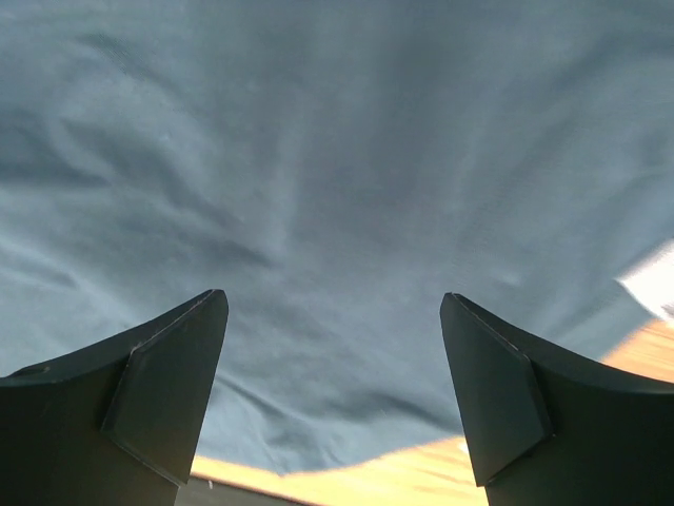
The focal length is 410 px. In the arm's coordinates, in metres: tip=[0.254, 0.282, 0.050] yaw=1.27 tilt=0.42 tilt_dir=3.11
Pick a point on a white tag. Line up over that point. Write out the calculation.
White tag: at (649, 281)
Spot straight below the gripper: (342, 252)
Offset right in the image ≈ 0.133 m
Offset up in the image ≈ -0.007 m
Image right, in the arm's axes = (cos(yaw), sin(yaw)) = (cos(1.27), sin(1.27)) = (0.296, 0.955)
Image up, in the arm's axes = (-sin(yaw), cos(yaw)) = (-0.955, 0.296)
Move = offset right × image right + offset up × image up = 0.133 × (0.296, 0.955) + (-0.007) × (-0.955, 0.296) = (0.046, 0.125) m
Target = tip + move = (0.254, 0.282) + (0.046, 0.125) = (0.300, 0.407) m
Distance to move = √(0.046² + 0.125²) = 0.133 m
Already lined up (within 0.02 m)? 0.133 ≥ 0.02, so no
